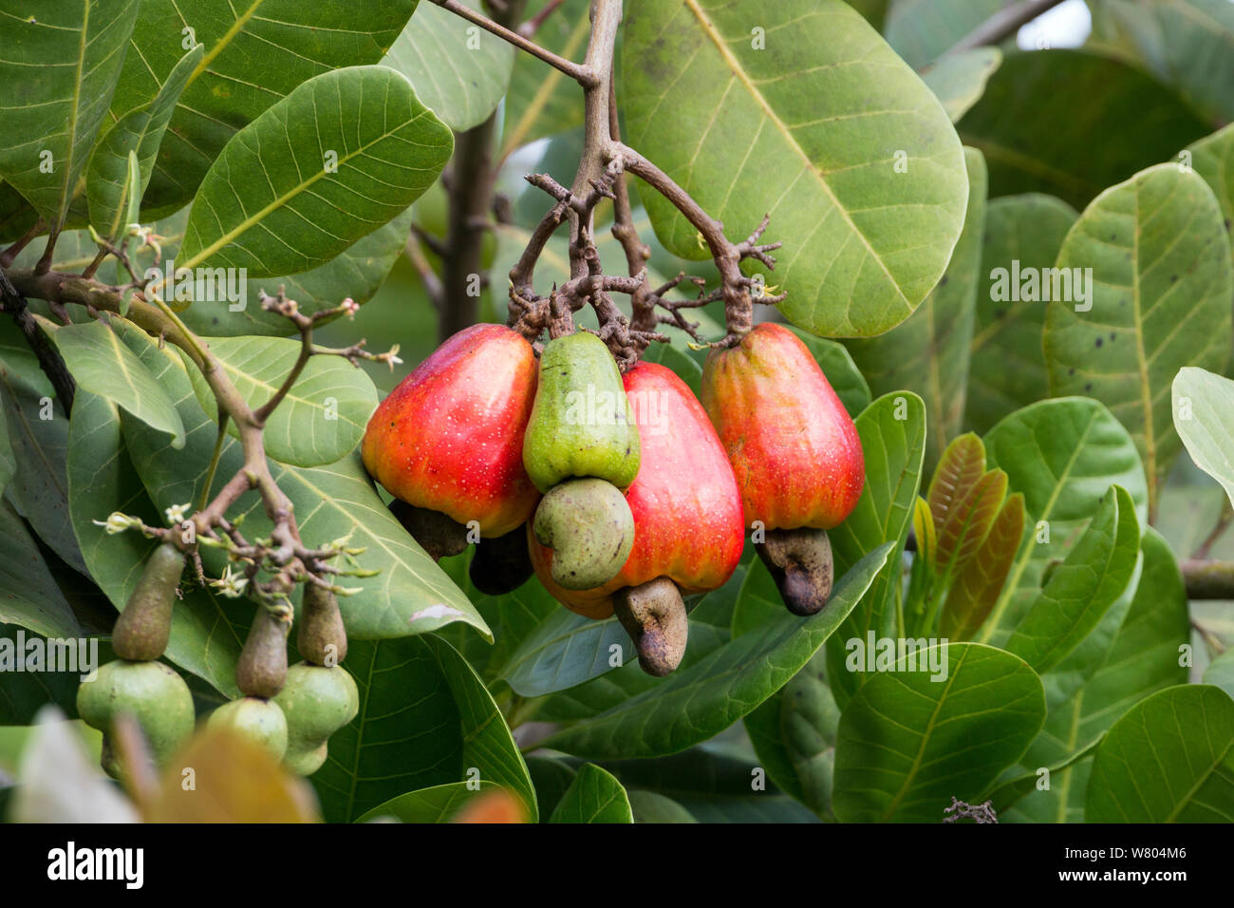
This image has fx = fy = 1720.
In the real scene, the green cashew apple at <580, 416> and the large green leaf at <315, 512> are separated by 10.2 cm, point to point.
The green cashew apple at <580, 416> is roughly 3.5 cm across.
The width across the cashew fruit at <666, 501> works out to 7.5 cm.
